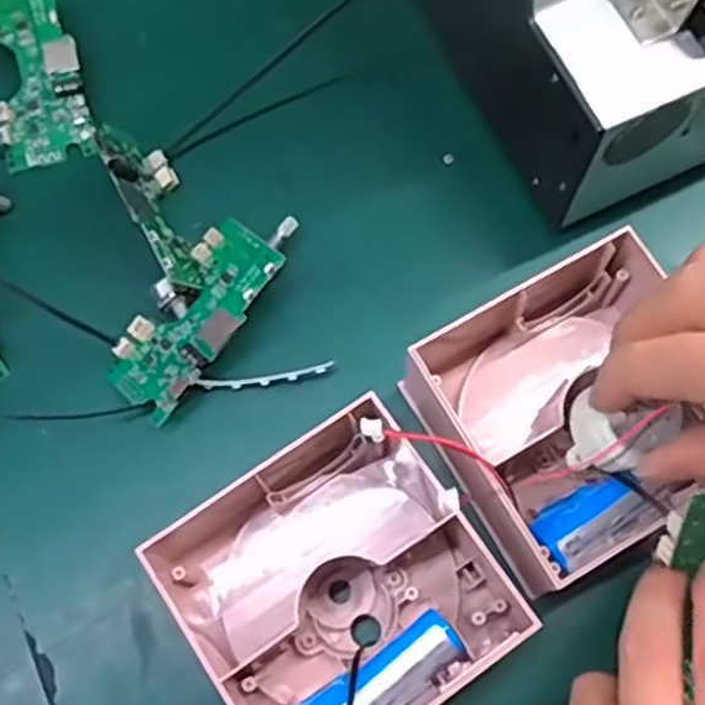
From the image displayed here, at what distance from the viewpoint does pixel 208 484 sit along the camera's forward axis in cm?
34.1

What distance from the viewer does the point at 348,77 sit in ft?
1.261

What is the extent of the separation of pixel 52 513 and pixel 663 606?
23.4 centimetres

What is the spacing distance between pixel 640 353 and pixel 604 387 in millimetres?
18

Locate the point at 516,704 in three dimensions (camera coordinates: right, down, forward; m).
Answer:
(0.064, 0.137, 0.312)

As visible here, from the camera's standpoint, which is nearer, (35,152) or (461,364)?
(461,364)

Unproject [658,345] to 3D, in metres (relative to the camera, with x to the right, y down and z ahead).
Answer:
(0.091, -0.002, 0.240)

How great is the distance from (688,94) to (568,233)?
0.276 feet

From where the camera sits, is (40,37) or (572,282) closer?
(572,282)

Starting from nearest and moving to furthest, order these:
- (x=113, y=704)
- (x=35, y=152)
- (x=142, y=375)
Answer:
(x=113, y=704)
(x=142, y=375)
(x=35, y=152)

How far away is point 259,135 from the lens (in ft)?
1.248

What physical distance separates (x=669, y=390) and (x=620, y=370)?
0.020 m

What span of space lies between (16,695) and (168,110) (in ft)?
0.853

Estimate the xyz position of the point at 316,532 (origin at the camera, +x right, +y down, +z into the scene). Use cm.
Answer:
(-1.4, 7.1, 32.0)

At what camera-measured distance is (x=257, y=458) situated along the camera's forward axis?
0.346m

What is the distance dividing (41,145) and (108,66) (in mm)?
50

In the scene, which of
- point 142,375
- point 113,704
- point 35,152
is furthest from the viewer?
point 35,152

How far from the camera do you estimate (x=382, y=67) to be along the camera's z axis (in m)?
0.385

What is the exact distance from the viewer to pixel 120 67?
0.393 m

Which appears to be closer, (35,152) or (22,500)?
(22,500)

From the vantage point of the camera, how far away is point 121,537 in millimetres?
332

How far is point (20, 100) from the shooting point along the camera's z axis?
1.246 feet

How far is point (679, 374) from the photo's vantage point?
23.0 cm
